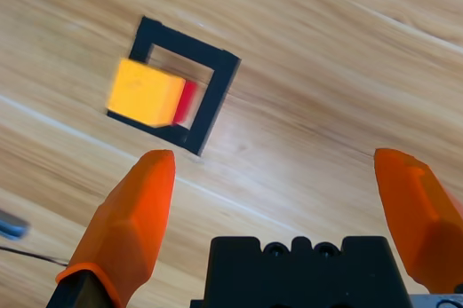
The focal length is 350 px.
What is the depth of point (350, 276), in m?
0.073
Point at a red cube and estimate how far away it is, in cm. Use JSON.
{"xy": [187, 102], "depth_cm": 31.8}
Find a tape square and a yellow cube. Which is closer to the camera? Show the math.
Tape square: pixel (217, 91), depth ~ 33.2 cm
Yellow cube: pixel (147, 93), depth ~ 25.5 cm
Depths: 25.5 < 33.2
Answer: yellow cube
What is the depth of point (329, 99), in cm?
32.6
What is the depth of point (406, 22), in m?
0.313
